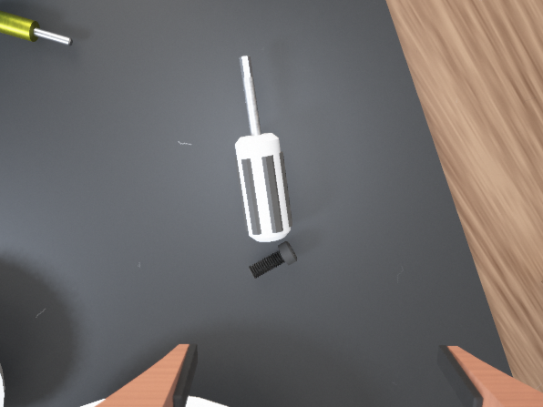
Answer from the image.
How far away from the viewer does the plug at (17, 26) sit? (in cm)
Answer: 20.4 cm
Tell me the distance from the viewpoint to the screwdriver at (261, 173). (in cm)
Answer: 20.9 cm
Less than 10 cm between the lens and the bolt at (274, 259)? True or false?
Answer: False
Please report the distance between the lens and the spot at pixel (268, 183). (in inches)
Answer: 8.2 in
